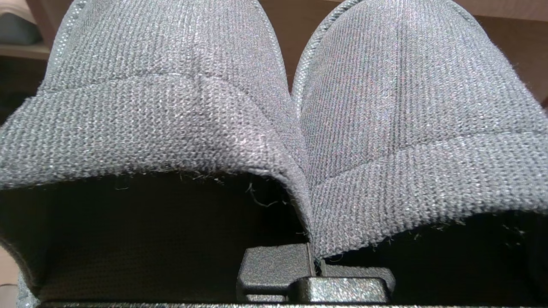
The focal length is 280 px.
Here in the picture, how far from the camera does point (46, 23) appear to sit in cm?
62.2
